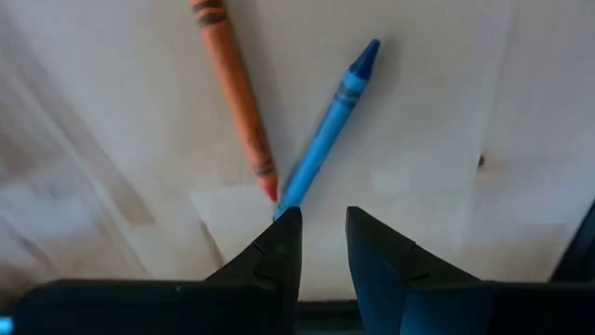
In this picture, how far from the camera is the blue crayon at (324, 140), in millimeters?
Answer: 120 millimeters
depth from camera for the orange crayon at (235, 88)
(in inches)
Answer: 4.3 inches
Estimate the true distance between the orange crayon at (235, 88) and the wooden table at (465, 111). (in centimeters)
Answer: 8.7 centimeters
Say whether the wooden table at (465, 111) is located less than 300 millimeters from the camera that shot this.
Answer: Yes
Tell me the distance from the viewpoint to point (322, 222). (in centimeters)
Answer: 15.8 centimeters
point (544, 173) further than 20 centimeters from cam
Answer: No
